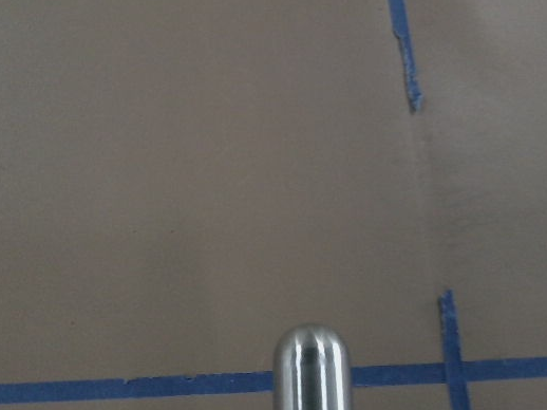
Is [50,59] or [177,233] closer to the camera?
[177,233]

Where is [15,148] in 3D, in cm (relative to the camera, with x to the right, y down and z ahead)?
(-15.3, -3.3, 29.5)

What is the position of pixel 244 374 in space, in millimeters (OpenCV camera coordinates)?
(-15, 87, 250)

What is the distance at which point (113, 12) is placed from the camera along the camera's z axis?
12.70 inches

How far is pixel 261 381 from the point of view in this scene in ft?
0.816

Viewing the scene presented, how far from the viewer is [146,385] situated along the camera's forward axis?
0.822ft

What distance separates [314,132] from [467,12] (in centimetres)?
12.9

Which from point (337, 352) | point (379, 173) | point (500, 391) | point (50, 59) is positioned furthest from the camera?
point (50, 59)

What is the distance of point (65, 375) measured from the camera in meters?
0.254

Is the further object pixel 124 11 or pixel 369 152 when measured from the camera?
pixel 124 11

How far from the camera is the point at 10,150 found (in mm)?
295

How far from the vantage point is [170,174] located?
0.286 metres

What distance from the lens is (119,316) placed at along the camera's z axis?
0.262 metres

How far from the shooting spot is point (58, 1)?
1.072 ft

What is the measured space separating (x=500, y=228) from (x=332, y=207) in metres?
0.093

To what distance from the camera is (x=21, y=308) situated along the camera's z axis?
0.870 feet

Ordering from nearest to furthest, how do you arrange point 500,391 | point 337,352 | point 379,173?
point 337,352
point 500,391
point 379,173

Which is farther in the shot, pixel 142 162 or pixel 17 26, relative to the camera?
pixel 17 26

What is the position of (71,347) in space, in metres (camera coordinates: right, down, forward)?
(-0.106, 0.075, 0.258)

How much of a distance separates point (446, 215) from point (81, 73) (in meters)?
0.235

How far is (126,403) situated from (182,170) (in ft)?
0.422

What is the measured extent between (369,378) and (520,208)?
126 mm

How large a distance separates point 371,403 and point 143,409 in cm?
11.5
